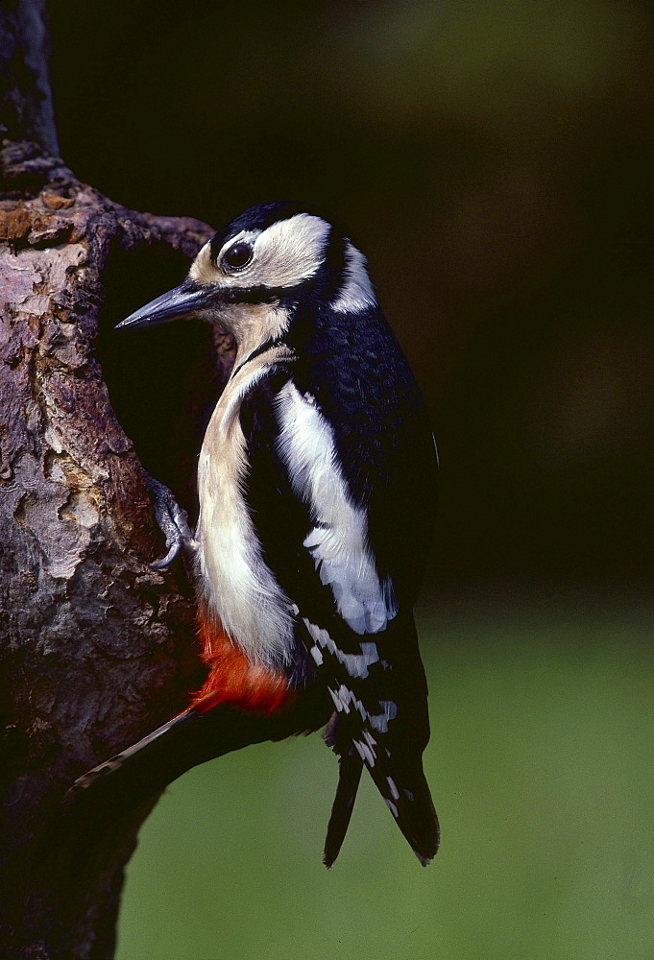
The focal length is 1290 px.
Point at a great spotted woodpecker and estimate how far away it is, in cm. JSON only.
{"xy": [308, 510], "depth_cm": 34.7}
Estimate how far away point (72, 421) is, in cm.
34.6
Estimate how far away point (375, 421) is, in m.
0.350
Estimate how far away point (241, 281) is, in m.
0.364
